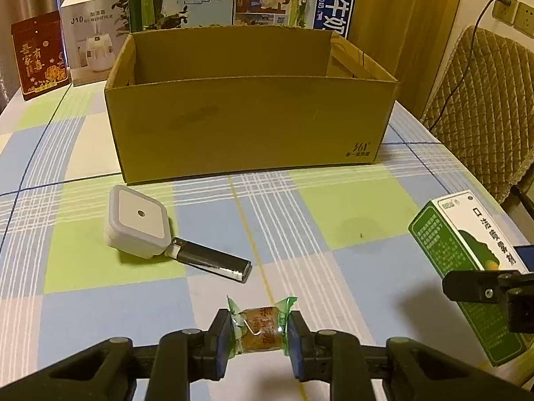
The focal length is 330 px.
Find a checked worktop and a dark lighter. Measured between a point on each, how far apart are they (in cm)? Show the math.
Checked worktop: pixel (61, 262), depth ≈ 29.6 cm
Dark lighter: pixel (210, 262), depth ≈ 30.4 cm
Difference across the image ≈ 15.8 cm
Depth difference = 30.4 - 29.6 = 0.8 cm
Straight-line distance = √(difference across the image² + depth difference²) = √(15.8² + 0.8²) = 15.8 cm
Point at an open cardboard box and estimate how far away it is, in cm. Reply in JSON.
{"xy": [252, 101], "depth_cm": 32.8}
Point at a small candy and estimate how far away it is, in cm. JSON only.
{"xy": [261, 326], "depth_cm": 15.0}
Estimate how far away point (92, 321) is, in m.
0.26
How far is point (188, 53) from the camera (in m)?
0.46
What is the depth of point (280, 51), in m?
0.48
